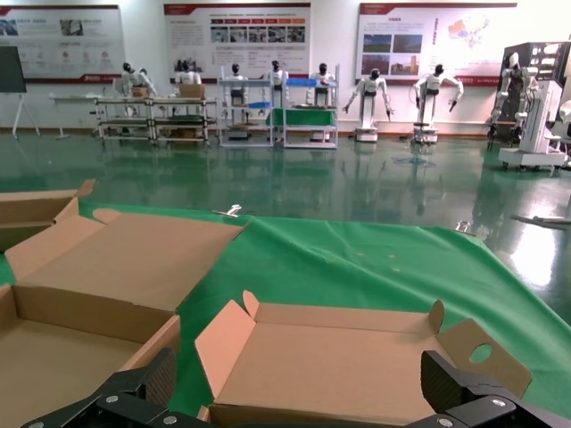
Q: Which has the larger distance to the camera, pixel (x=373, y=150) or pixel (x=411, y=251)? Format: JSON
A: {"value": "pixel (x=373, y=150)"}
Q: Could you estimate how far pixel (x=437, y=33) is from the camera? Give it in cm. Format: JSON
A: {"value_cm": 495}
Q: How far apart are pixel (x=373, y=150) and pixel (x=381, y=253) in real space, point to point? Give it in cm. Format: JSON
A: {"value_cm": 430}
Q: Estimate the camera's range to pixel (x=73, y=102). Give it in cm. Format: JSON
A: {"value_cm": 587}
Q: If you stretched a string from pixel (x=411, y=251) straight to pixel (x=73, y=102), how long would it be? Give it in cm. Format: JSON
A: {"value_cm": 677}
Q: how far between pixel (x=340, y=115) and pixel (x=437, y=33)
Give it in cm. Format: JSON
A: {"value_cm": 176}
